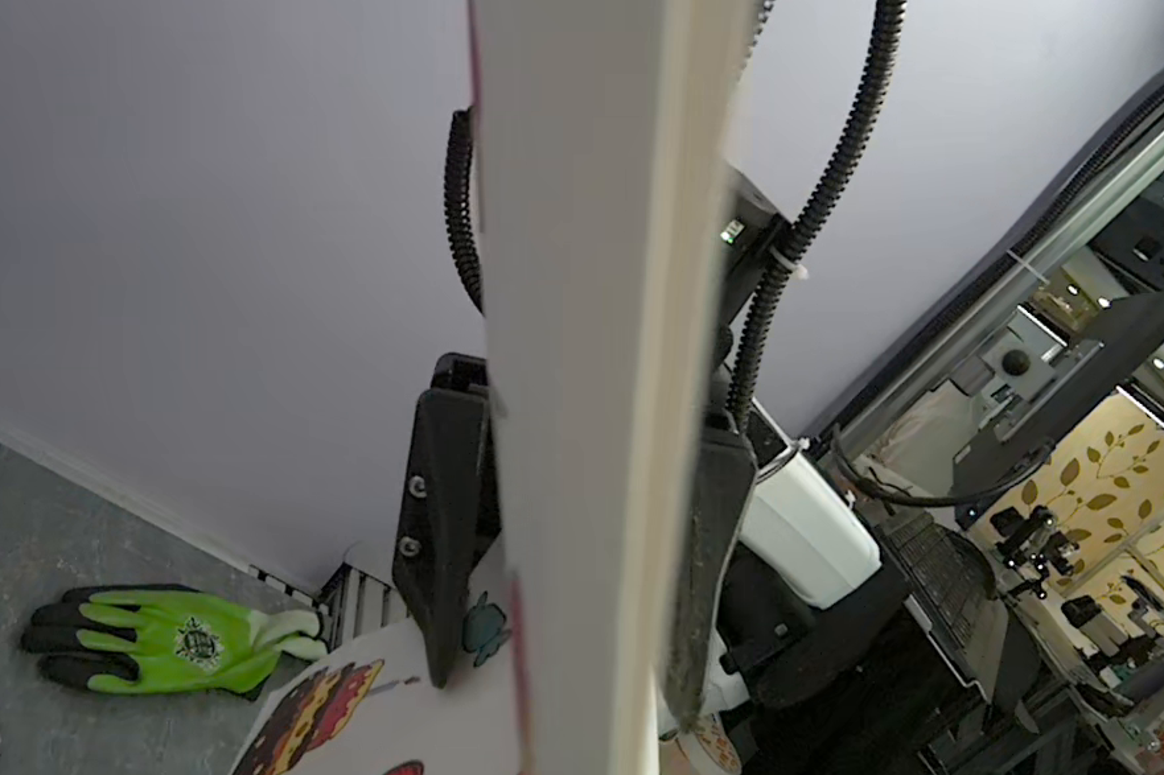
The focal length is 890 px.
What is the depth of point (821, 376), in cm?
83.0
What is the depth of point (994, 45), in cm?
70.2
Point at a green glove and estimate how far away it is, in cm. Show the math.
Pixel: (119, 640)
Endpoints: (21, 636), (321, 644)
Size in the image = sqrt((321 - 21)^2 + (644 - 636)^2) = 300 px
Physical size ≈ 22.8 cm
Depth = focal length * physical size / size in the image = 890 * 22.8 / 300 = 67.6 cm
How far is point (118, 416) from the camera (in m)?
0.752
